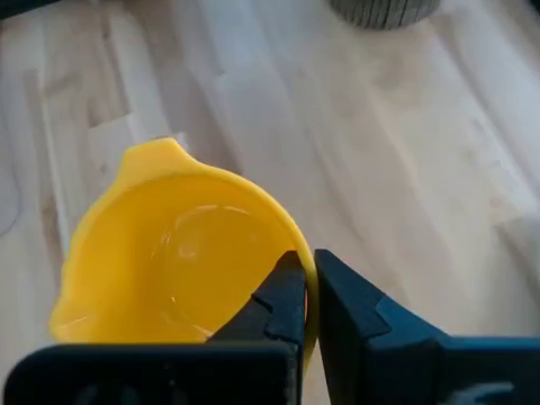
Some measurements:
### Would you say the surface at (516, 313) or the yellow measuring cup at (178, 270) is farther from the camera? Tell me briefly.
Looks like the surface at (516, 313).

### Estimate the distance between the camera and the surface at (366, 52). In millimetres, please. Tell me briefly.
Around 360 millimetres.

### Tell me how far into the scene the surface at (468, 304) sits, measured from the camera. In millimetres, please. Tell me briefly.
It's roughly 280 millimetres from the lens.

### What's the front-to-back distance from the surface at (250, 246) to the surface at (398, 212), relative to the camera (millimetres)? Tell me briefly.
The surface at (398, 212) is farther by 184 millimetres.

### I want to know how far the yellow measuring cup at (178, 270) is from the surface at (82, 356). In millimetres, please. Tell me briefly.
Around 94 millimetres, point to point.

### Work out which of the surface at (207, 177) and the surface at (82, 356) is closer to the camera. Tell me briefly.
The surface at (82, 356) is closest.

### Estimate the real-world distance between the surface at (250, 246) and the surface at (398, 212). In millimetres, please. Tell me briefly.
About 218 millimetres apart.

